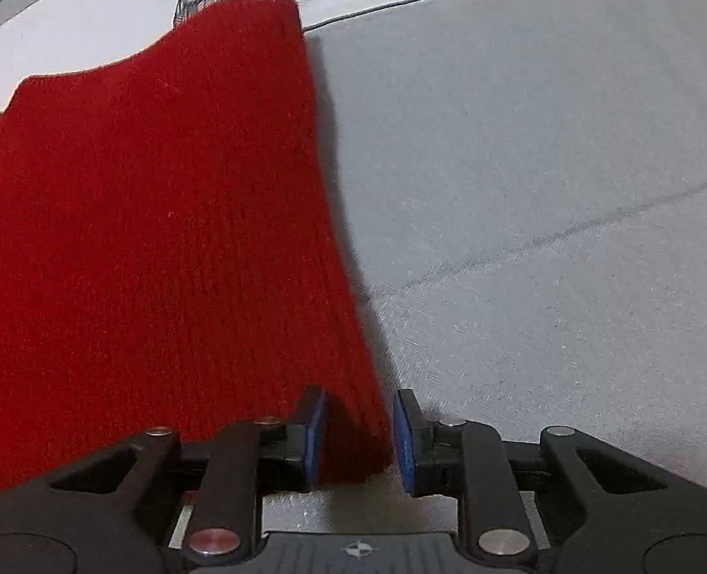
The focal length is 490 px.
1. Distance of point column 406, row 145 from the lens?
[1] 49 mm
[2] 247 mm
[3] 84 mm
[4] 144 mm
2
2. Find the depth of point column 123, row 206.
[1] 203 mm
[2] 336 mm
1
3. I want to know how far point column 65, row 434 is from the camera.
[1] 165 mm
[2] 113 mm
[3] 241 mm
1
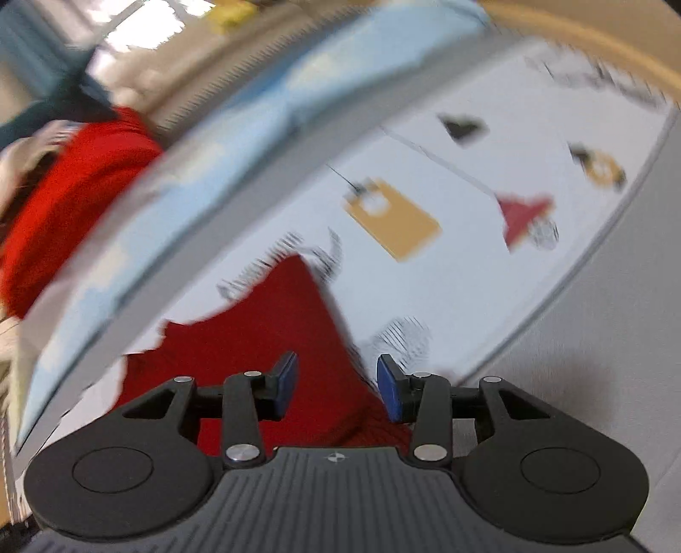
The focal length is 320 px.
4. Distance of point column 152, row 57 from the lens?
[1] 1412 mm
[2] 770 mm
2
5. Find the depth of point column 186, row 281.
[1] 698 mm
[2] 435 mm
2
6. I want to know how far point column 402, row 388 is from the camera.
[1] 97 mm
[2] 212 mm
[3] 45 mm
1
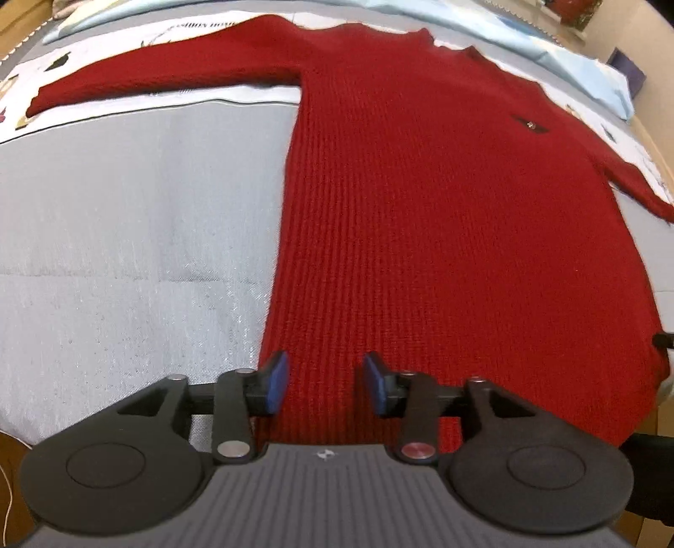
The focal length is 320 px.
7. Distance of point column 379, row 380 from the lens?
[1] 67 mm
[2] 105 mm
2
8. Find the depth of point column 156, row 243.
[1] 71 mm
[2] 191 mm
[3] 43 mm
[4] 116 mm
2
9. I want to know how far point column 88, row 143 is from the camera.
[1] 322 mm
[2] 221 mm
2
